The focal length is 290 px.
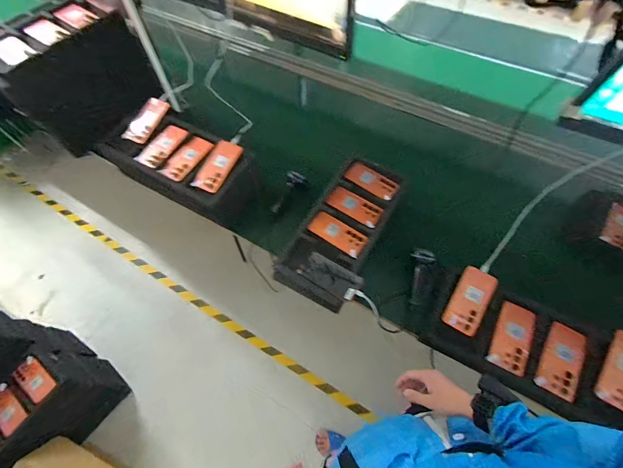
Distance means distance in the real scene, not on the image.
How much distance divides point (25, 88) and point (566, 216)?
1733mm

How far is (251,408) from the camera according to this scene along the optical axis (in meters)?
1.470

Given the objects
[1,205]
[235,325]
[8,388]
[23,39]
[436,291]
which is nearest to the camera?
[436,291]

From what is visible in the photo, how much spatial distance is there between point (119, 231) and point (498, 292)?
6.725 feet

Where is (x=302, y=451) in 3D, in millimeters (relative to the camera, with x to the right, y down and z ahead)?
(-41, 993, 1334)

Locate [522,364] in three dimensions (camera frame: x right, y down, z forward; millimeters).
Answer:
(488, 301, 677)

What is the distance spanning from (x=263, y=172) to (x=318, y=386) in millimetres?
1067

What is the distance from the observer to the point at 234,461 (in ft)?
4.440

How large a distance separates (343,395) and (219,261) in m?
0.931

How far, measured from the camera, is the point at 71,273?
178.5cm

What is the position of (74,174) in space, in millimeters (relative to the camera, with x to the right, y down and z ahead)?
(-1624, -407, 2001)

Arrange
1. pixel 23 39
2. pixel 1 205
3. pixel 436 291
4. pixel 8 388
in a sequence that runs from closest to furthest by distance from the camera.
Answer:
pixel 436 291, pixel 23 39, pixel 8 388, pixel 1 205

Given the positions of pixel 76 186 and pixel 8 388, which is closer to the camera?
pixel 8 388

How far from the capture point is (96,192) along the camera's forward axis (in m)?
1.969

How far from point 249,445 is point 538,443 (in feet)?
4.407

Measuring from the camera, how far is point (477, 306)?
74.5 centimetres

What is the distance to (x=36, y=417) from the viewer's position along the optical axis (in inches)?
43.80

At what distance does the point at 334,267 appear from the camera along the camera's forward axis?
817mm

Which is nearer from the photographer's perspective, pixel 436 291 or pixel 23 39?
pixel 436 291

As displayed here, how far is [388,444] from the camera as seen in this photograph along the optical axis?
552 millimetres

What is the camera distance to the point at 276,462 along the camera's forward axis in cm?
133.4

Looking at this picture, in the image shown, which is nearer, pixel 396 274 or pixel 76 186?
pixel 396 274

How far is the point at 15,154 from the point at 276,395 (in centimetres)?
231.6
